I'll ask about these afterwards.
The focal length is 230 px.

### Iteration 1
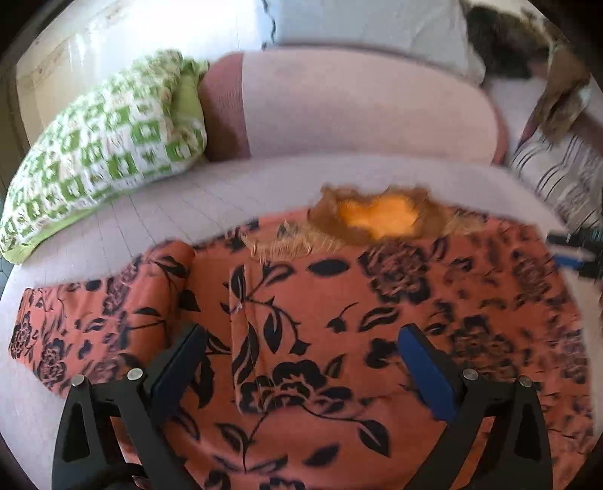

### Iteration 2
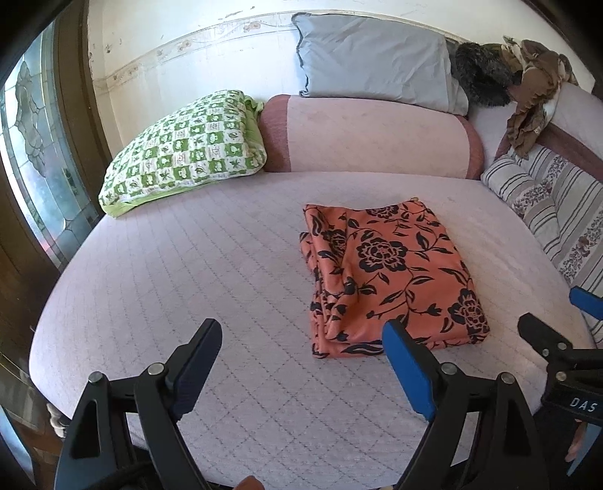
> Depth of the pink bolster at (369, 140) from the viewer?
The depth is 55.5 centimeters.
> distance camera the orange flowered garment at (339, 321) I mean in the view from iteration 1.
Roughly 12.6 centimeters.
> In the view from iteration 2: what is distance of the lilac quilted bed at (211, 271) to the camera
I'd say 32.5 centimeters.
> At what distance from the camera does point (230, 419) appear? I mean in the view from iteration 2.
It's roughly 17.8 centimeters from the lens.
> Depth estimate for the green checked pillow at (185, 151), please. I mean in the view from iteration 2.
Roughly 45.0 centimeters.
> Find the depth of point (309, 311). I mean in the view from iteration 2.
27.1 centimeters, roughly.
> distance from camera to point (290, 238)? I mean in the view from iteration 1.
The camera is 17.0 centimeters from point (290, 238).
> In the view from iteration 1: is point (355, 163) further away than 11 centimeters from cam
yes
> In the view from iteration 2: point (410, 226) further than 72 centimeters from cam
no
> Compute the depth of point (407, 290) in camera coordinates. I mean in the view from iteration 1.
About 13.7 centimeters from the camera.
